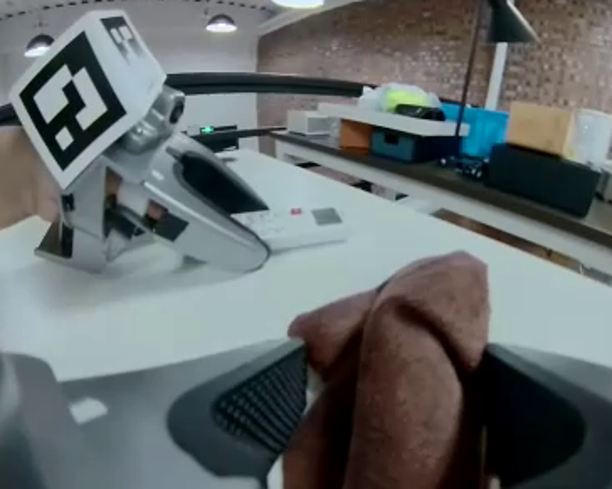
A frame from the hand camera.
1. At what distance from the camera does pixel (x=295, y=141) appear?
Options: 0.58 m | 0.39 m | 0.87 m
0.87 m
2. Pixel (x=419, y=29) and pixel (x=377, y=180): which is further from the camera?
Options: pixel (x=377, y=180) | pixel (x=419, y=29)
pixel (x=419, y=29)
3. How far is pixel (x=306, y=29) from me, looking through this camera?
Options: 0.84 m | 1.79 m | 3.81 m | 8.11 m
3.81 m
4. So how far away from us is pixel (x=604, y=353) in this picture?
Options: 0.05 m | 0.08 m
0.08 m
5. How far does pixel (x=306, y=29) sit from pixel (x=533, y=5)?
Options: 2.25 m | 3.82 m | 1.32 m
3.82 m
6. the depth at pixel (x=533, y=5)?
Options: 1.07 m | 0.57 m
1.07 m
